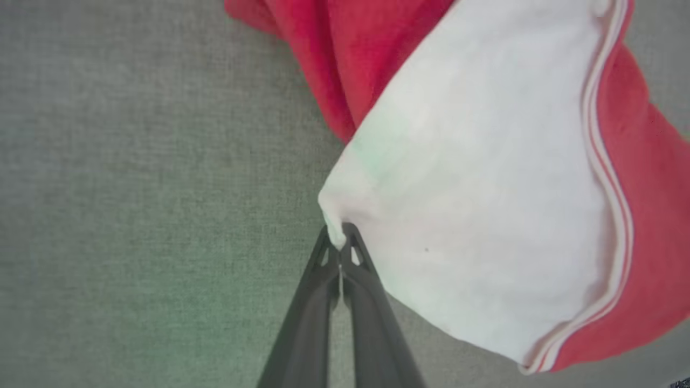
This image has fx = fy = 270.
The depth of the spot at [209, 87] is 9.6cm.
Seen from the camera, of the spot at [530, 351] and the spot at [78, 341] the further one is the spot at [530, 351].
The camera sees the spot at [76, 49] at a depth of 8.5cm.
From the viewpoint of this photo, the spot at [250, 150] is 10.1cm away.
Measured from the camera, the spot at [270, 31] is 9.9cm away.
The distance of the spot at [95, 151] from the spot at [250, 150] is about 5.3cm.
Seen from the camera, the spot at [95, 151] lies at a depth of 8.9cm.
